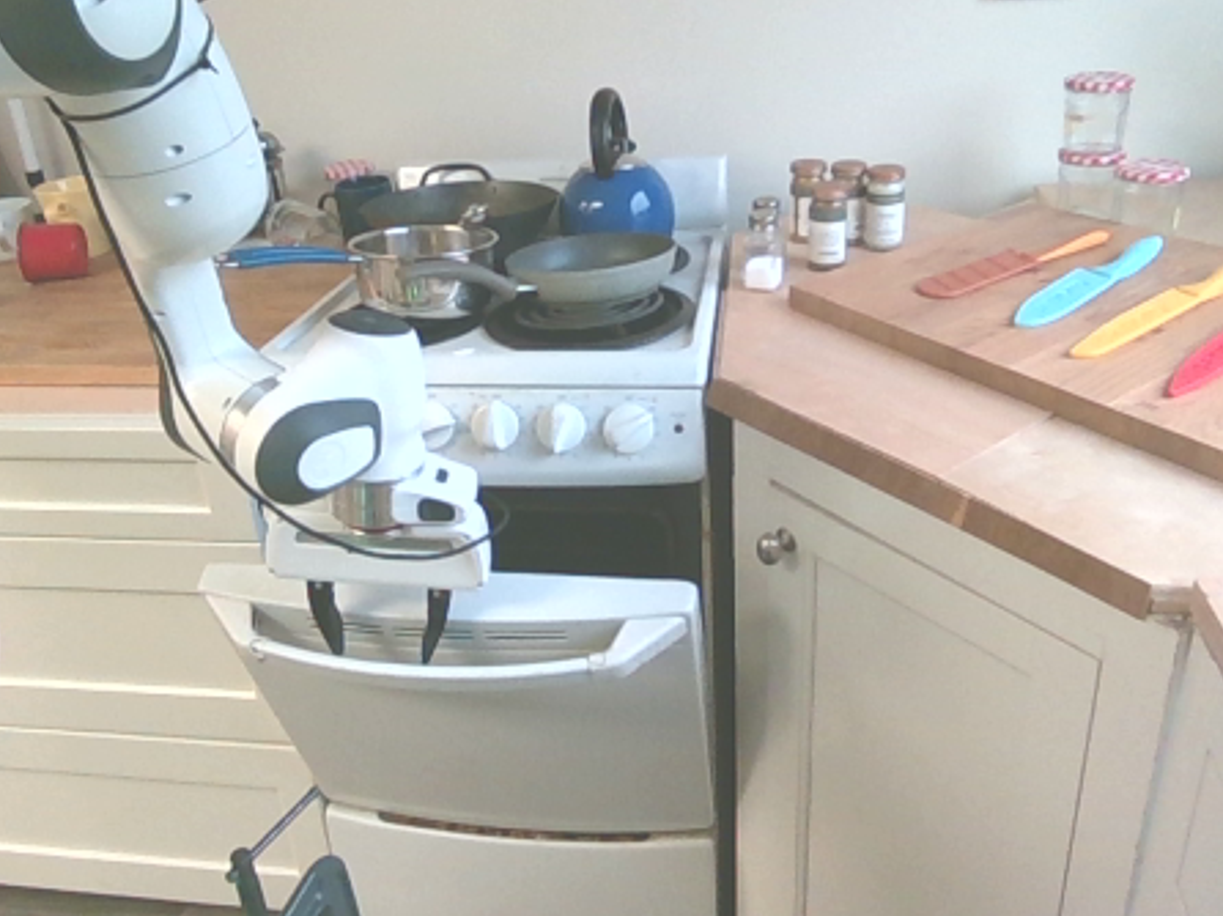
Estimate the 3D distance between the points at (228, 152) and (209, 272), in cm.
18.0
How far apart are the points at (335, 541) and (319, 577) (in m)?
0.05
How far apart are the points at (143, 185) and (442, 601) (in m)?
0.48
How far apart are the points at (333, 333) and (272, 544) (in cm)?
22.6
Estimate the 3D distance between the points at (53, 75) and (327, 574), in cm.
55.7
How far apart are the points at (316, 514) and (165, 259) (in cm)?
31.6
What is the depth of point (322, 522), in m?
0.94
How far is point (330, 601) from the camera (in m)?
0.98
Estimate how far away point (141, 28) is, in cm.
52.9
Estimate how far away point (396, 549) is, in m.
0.95
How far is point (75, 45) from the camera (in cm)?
50.8
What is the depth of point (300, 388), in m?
0.82
